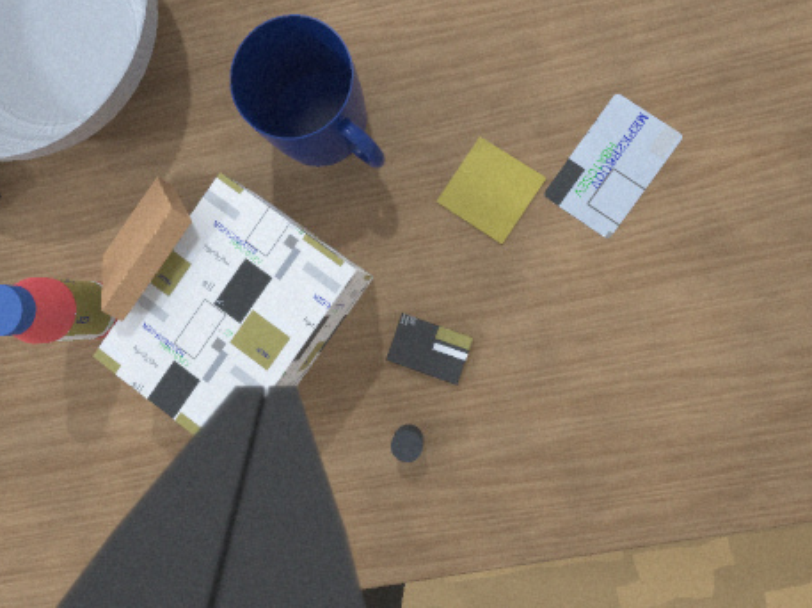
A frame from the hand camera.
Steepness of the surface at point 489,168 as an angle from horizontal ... 0 degrees
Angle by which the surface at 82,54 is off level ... 0 degrees
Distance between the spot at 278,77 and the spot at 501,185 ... 17.3 cm
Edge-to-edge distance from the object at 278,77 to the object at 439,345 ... 10.0 cm
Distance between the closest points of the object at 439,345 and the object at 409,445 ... 3.7 cm
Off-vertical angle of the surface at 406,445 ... 90 degrees
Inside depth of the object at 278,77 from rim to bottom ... 8.4 cm
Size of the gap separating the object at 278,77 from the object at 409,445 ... 17.4 cm
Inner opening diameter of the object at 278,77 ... 7.3 cm
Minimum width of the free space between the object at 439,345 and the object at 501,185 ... 6.8 cm
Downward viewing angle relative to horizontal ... 86 degrees
